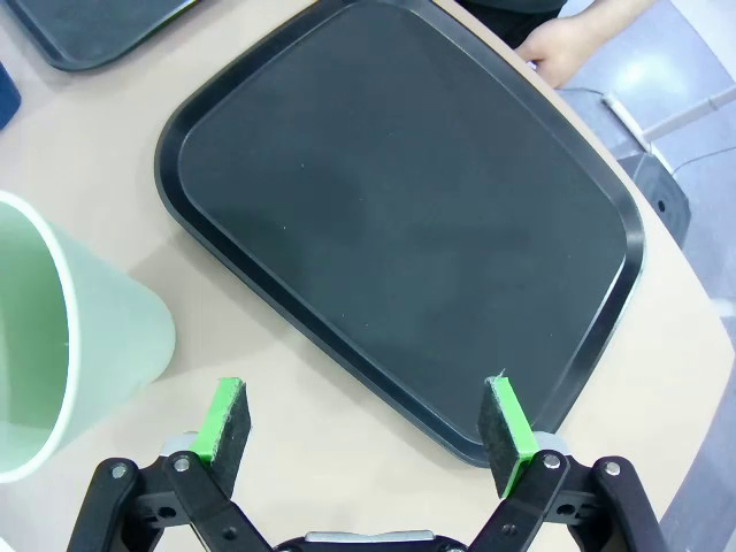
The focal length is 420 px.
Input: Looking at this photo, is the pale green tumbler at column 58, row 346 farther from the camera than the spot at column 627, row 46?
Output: no
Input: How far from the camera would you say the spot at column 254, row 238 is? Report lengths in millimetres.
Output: ~252 mm
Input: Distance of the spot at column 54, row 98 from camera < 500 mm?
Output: yes
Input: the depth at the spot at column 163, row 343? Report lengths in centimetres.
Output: ~20.5 cm
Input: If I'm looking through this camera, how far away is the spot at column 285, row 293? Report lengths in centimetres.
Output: ~25.1 cm
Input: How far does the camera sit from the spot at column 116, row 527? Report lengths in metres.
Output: ~0.068 m
